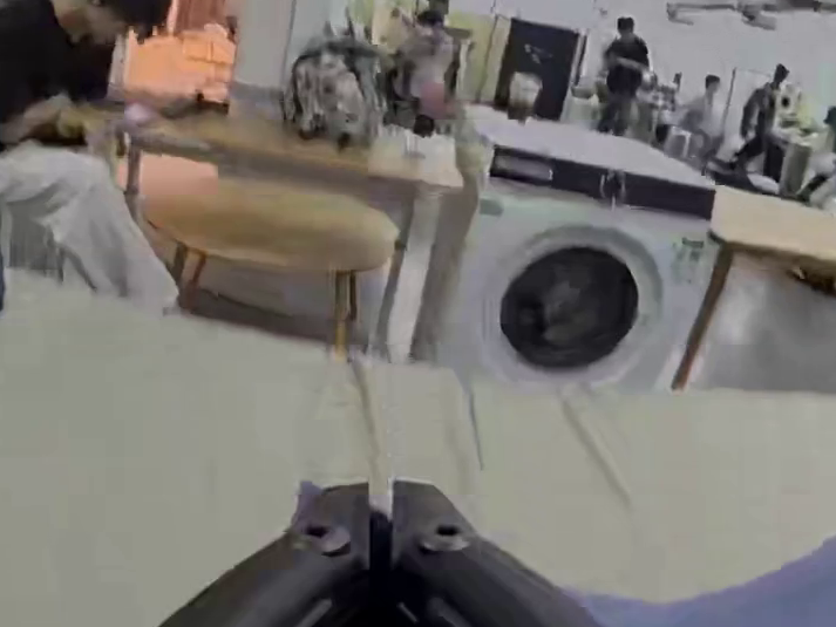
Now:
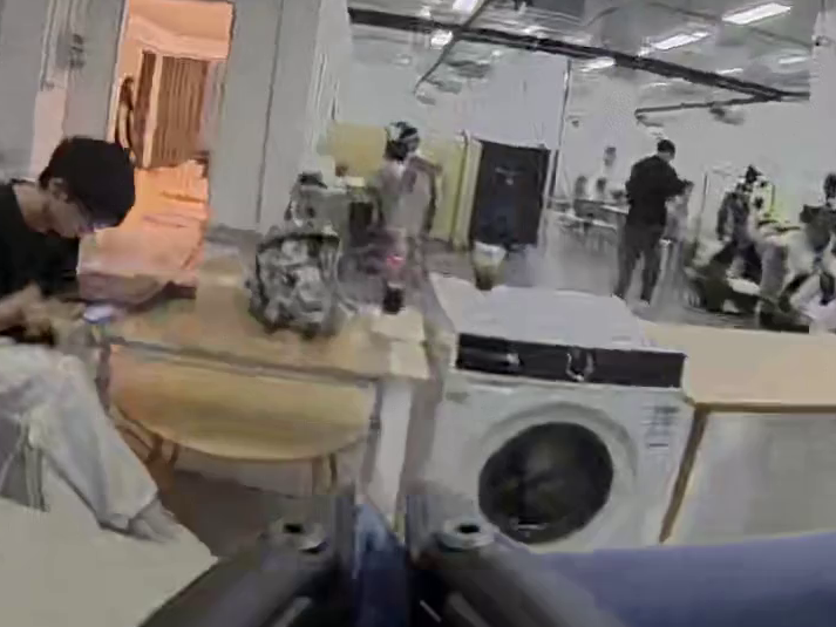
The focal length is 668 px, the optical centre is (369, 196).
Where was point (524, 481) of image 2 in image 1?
[543, 317]
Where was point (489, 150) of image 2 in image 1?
[518, 27]
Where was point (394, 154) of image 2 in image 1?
[423, 21]
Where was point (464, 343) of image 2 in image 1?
[500, 155]
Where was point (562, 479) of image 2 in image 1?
[583, 314]
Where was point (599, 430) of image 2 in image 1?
[627, 258]
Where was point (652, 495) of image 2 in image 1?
[673, 333]
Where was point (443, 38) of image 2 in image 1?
out of view
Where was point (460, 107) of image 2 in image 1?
out of view
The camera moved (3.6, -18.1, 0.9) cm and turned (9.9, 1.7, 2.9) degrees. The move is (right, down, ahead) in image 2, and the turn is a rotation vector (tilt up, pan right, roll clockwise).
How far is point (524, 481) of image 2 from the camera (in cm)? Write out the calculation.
Match in image 1: (543, 317)
Lens distortion: too large to triangulate
Depth: about 150.0 cm
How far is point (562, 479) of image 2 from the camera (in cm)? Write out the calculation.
Match in image 1: (583, 314)
Lens distortion: too large to triangulate
Depth: about 150.0 cm
